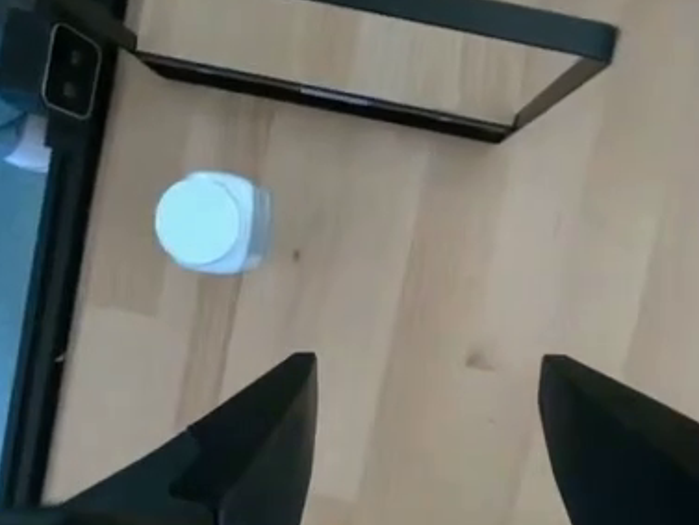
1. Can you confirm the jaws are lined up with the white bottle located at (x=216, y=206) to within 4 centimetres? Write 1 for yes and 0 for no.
0
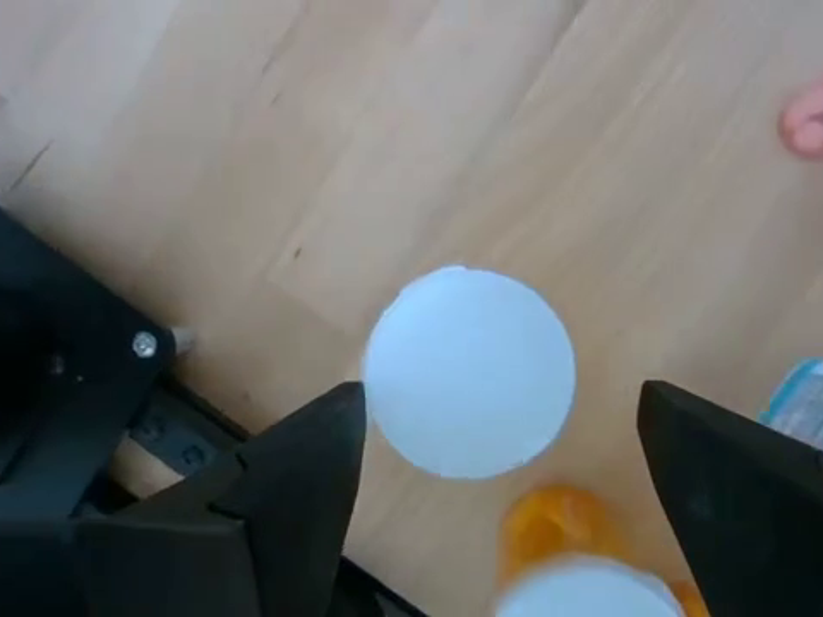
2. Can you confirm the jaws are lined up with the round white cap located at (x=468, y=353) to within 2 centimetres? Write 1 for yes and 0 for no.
1
